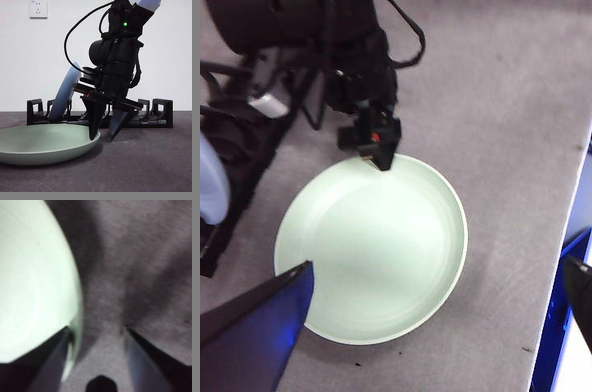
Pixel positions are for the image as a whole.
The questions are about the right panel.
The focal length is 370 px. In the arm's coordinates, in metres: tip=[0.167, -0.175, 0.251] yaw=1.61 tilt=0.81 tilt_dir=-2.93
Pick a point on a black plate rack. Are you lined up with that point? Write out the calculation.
Black plate rack: pixel (229, 131)
Spot straight below the gripper: (488, 332)
Offset right in the image ≈ -0.290 m
Offset up in the image ≈ 0.231 m
Image right, in the arm's axes = (cos(yaw), sin(yaw)) = (cos(1.61), sin(1.61)) = (-0.039, 0.999)
Image up, in the arm's axes = (-sin(yaw), cos(yaw)) = (-0.999, -0.039)
Move = offset right × image right + offset up × image up = -0.290 × (-0.039, 0.999) + 0.231 × (-0.999, -0.039) = (-0.219, -0.299) m
Target = tip + move = (0.167, -0.175) + (-0.219, -0.299) = (-0.052, -0.474) m
Length of the move = √((-0.219)² + (-0.299)²) = 0.371 m
Lined up (within 0.02 m)? 0.371 ≥ 0.02, so no
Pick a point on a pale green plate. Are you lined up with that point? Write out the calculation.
Pale green plate: pixel (372, 246)
Spot straight below the gripper: (488, 332)
Offset right in the image ≈ -0.117 m
Offset up in the image ≈ 0.090 m
Image right, in the arm's axes = (cos(yaw), sin(yaw)) = (cos(1.61), sin(1.61)) = (-0.039, 0.999)
Image up, in the arm's axes = (-sin(yaw), cos(yaw)) = (-0.999, -0.039)
Move = offset right × image right + offset up × image up = -0.117 × (-0.039, 0.999) + 0.090 × (-0.999, -0.039) = (-0.085, -0.120) m
Target = tip + move = (0.167, -0.175) + (-0.085, -0.120) = (0.082, -0.295) m
Length of the move = √((-0.085)² + (-0.120)²) = 0.147 m
Lined up (within 0.02 m)? 0.147 ≥ 0.02, so no
